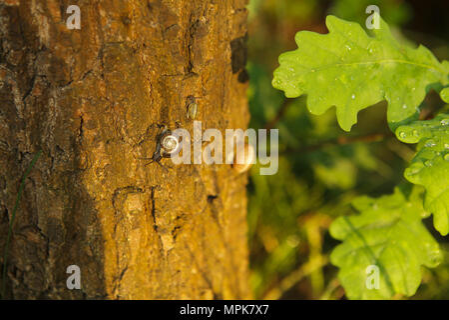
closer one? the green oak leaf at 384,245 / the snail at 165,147 The snail is nearer.
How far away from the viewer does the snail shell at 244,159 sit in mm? It's roughly 388 millimeters from the lens.
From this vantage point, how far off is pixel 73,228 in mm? Close to 357 millimeters.
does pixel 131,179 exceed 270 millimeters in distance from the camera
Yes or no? Yes
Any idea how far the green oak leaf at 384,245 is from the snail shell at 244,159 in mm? About 108 millimeters, straight-line.
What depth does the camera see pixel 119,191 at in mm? That's 347 millimeters.
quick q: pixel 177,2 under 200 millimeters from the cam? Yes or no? No
